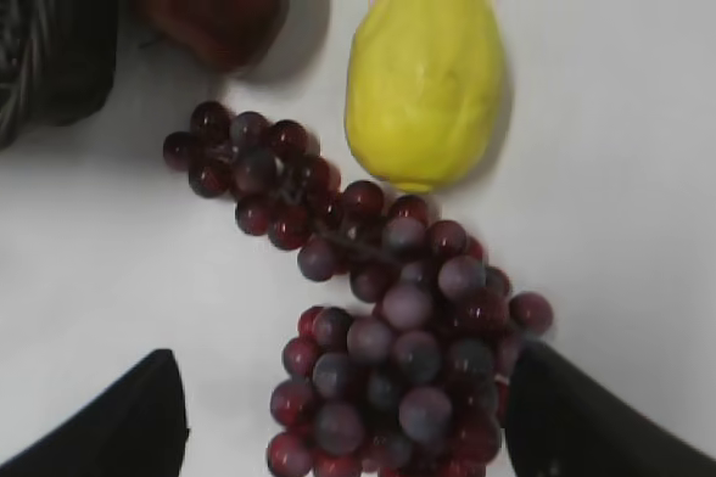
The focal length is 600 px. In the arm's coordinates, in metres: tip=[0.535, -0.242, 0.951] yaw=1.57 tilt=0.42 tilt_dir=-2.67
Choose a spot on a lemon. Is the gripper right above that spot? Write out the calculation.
Lemon: at (424, 89)
Going straight down, the gripper lands at: (396, 322)
Offset right in the picture ≈ 0.010 m
Offset up in the picture ≈ 0.086 m
Picture right, in the arm's axes = (cos(yaw), sin(yaw)) = (cos(1.57), sin(1.57)) = (0.001, 1.000)
Picture up, in the arm's axes = (-sin(yaw), cos(yaw)) = (-1.000, 0.001)
Move = offset right · picture right + offset up · picture up = 0.010 · (0.001, 1.000) + 0.086 · (-1.000, 0.001) = (-0.086, 0.010) m
Goal = tip + move = (0.535, -0.242) + (-0.086, 0.010) = (0.449, -0.232) m
Length of the move = √((-0.086)² + 0.010²) = 0.087 m
Lined up (within 0.02 m)? 0.087 ≥ 0.02, so no
